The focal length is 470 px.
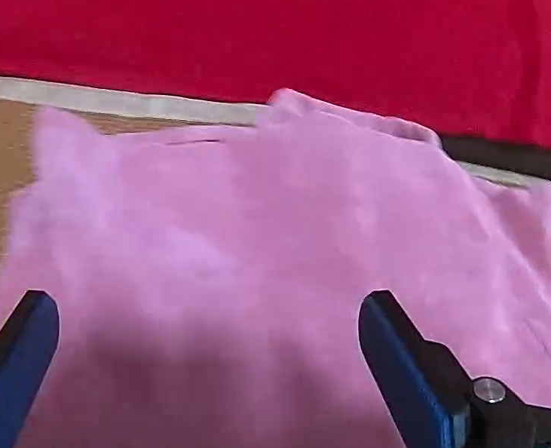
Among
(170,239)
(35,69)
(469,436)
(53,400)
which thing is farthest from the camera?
(35,69)

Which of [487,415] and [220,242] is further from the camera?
[220,242]

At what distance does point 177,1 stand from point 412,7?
0.257 meters

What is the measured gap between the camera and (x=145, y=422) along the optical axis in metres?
0.172

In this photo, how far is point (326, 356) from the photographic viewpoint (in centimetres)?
20.0

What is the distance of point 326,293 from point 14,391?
0.162m

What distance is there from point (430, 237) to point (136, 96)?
12.18 inches

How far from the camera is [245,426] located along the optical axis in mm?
177

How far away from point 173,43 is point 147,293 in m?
0.316

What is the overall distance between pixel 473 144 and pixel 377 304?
0.448 meters

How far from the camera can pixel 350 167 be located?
0.907ft

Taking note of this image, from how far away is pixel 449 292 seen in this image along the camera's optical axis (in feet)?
0.760

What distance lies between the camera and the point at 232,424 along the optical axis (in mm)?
177

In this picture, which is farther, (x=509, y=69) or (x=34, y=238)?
(x=509, y=69)

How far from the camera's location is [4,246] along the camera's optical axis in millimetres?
256

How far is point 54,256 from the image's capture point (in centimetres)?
21.6

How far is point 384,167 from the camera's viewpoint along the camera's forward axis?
27.8 cm

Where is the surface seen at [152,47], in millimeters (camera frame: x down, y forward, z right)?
(-177, 436, -122)

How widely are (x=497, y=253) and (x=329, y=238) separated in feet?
0.346

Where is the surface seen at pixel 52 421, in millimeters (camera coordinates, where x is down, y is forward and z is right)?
(84, 165, -88)

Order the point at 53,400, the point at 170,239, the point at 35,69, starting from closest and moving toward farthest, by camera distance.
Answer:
the point at 53,400, the point at 170,239, the point at 35,69

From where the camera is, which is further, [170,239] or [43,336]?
[170,239]

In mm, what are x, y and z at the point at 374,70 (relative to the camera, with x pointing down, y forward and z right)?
(-160, 474, 110)
